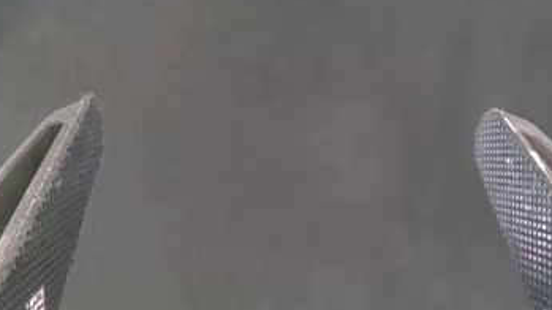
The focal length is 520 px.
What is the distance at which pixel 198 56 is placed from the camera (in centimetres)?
32.2

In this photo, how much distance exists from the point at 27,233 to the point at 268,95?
237 mm

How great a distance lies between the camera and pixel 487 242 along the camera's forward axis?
0.956 feet

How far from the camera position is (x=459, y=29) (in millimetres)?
330

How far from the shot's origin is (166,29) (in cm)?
32.7

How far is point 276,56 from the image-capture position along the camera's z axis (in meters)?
0.323

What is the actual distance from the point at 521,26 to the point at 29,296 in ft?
1.091

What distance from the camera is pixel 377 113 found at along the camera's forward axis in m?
0.313

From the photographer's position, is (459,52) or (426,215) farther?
(459,52)

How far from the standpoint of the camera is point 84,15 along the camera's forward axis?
33.0 centimetres

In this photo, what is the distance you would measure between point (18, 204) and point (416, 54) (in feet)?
0.905

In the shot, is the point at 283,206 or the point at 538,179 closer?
the point at 538,179

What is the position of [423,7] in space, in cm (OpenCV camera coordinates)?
(9.5, -9.6, 33.4)

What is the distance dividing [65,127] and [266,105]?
0.680 ft

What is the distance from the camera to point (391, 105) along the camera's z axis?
0.314 m

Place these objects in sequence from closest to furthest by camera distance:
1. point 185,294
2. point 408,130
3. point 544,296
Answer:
point 544,296 < point 185,294 < point 408,130

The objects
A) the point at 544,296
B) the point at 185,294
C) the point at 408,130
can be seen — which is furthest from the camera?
the point at 408,130

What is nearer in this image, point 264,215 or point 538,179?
point 538,179

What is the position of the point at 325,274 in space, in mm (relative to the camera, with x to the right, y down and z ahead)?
(27, 65, 285)

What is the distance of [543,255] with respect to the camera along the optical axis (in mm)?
102

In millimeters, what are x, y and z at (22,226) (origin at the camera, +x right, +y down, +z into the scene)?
(-44, 12, 87)

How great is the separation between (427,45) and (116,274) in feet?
0.764

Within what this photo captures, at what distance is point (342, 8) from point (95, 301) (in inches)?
9.13
